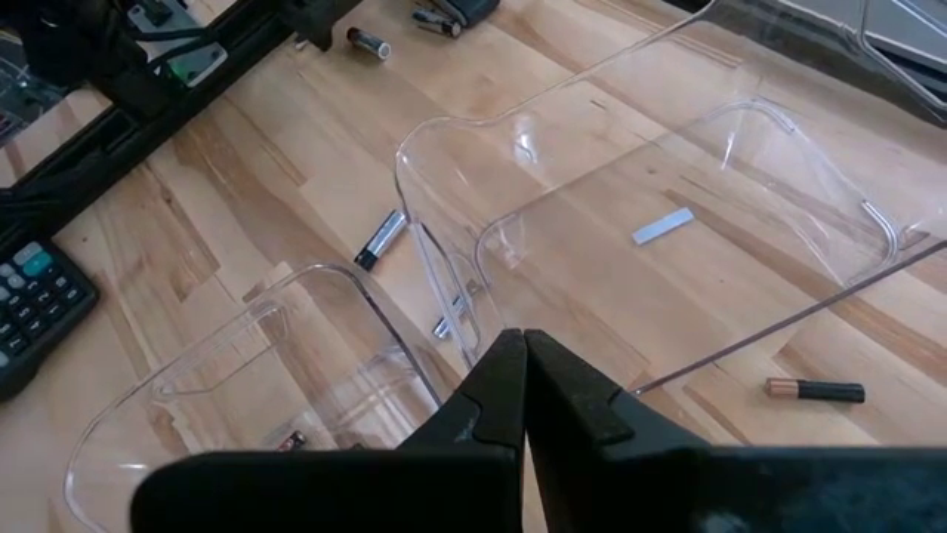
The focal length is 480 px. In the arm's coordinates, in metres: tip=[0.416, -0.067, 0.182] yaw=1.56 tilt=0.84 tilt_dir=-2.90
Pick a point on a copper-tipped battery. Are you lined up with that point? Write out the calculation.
Copper-tipped battery: pixel (784, 387)
Spot straight below the gripper: (594, 438)
Offset right in the picture ≈ 0.102 m
Offset up in the picture ≈ 0.021 m
Picture right, in the arm's axes = (cos(yaw), sin(yaw)) = (cos(1.56), sin(1.56)) = (0.011, 1.000)
Picture up, in the arm's axes = (-sin(yaw), cos(yaw)) = (-1.000, 0.011)
Move = offset right × picture right + offset up × picture up = 0.102 × (0.011, 1.000) + 0.021 × (-1.000, 0.011) = (-0.020, 0.102) m
Goal = tip + move = (0.416, -0.067) + (-0.020, 0.102) = (0.396, 0.035) m
Length of the move = √((-0.020)² + 0.102²) = 0.104 m
Lined up (within 0.02 m)? 0.104 ≥ 0.02, so no
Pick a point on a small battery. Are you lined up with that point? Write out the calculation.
Small battery: pixel (360, 37)
Spot straight below the gripper: (594, 438)
Offset right in the picture ≈ -0.178 m
Offset up in the picture ≈ 0.356 m
Picture right, in the arm's axes = (cos(yaw), sin(yaw)) = (cos(1.56), sin(1.56)) = (0.011, 1.000)
Picture up, in the arm's axes = (-sin(yaw), cos(yaw)) = (-1.000, 0.011)
Move = offset right × picture right + offset up × picture up = -0.178 × (0.011, 1.000) + 0.356 × (-1.000, 0.011) = (-0.358, -0.174) m
Goal = tip + move = (0.416, -0.067) + (-0.358, -0.174) = (0.058, -0.241) m
Length of the move = √((-0.358)² + (-0.174)²) = 0.398 m
Lined up (within 0.02 m)? 0.398 ≥ 0.02, so no
